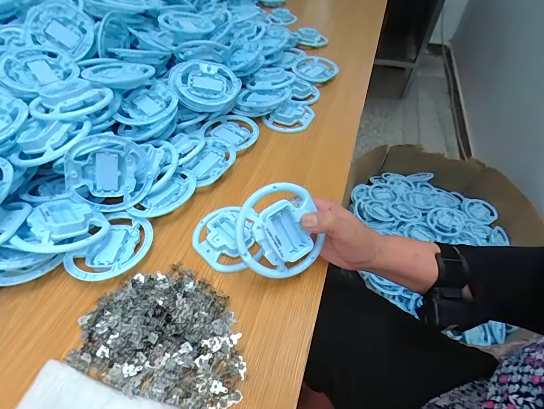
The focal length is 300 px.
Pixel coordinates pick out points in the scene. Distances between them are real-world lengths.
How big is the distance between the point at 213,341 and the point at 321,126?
1.253m

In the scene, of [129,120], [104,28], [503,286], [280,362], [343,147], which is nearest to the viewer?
[280,362]

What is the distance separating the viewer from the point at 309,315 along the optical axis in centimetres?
35.0

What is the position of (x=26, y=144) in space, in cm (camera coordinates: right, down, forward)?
(-30.2, -7.4, 37.1)

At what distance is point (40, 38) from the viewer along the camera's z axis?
19.66 inches

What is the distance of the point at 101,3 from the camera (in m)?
0.571

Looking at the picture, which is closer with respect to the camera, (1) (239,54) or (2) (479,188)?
(1) (239,54)

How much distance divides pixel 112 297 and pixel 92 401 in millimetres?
99

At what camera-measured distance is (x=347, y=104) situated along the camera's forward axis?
133.1cm

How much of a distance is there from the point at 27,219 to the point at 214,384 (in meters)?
0.289

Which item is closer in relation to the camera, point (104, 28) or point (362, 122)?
point (104, 28)

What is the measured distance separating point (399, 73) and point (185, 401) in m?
1.804

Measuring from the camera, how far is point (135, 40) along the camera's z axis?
61.4 cm

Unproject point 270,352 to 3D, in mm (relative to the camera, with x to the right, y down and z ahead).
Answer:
(-2, 156, 319)

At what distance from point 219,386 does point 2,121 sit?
422 mm

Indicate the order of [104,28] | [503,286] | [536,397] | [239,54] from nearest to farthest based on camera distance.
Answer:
[536,397], [503,286], [104,28], [239,54]

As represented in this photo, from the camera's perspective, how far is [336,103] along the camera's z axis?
1.286 meters

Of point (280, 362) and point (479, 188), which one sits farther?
point (479, 188)

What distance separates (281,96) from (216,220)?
0.982 ft

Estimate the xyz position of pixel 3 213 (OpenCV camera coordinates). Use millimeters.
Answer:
(-309, 11, 347)

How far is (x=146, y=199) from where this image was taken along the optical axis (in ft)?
1.459

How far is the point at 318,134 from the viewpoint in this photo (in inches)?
57.99

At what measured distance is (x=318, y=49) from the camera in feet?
2.533
